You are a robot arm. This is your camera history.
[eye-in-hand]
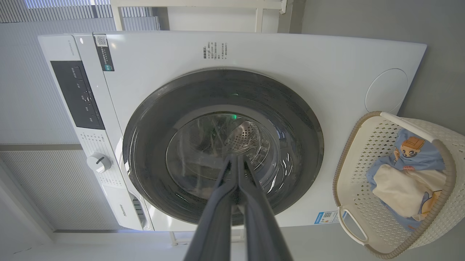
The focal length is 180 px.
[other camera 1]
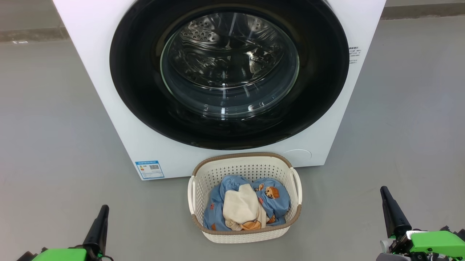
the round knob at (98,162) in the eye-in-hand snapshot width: 5.1 centimetres.
